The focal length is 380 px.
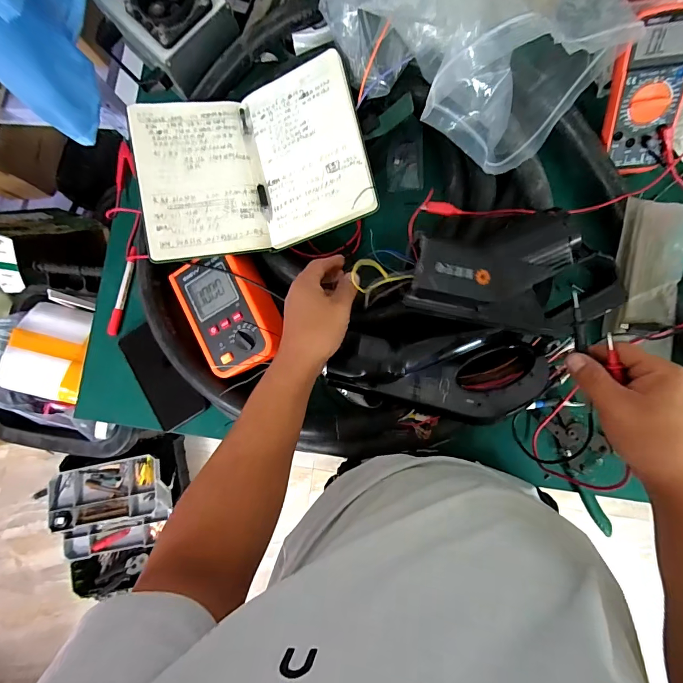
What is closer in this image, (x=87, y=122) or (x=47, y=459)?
(x=87, y=122)

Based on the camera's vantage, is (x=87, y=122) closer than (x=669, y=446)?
No

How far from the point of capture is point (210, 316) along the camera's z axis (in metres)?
0.492

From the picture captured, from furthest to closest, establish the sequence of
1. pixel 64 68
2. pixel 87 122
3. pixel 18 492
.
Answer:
pixel 18 492, pixel 87 122, pixel 64 68

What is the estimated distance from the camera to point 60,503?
123.2 cm

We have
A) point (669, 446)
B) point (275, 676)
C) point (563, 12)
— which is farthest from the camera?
point (563, 12)

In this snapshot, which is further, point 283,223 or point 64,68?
point 64,68

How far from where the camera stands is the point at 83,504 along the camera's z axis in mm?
1233

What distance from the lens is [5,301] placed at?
3.491 feet

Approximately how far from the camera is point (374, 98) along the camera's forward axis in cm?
46.5

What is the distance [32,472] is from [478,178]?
1.767 meters

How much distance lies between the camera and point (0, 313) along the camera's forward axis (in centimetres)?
106.4

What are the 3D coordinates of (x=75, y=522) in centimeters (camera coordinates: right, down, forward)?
(-85.5, 58.3, 121.1)

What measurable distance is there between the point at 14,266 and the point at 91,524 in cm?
83.8

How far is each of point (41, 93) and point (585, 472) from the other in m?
0.913

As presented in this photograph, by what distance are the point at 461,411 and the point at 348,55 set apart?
452mm

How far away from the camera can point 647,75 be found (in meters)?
0.448

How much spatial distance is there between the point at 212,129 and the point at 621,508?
0.708 meters

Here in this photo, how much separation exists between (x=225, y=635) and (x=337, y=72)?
54.5 centimetres

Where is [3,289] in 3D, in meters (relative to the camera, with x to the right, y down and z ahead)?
(-0.863, -0.133, 0.960)

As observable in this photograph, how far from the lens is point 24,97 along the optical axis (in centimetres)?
55.6

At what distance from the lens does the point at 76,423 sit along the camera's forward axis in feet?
2.901

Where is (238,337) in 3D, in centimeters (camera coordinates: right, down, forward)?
(-13.0, -0.5, 47.9)
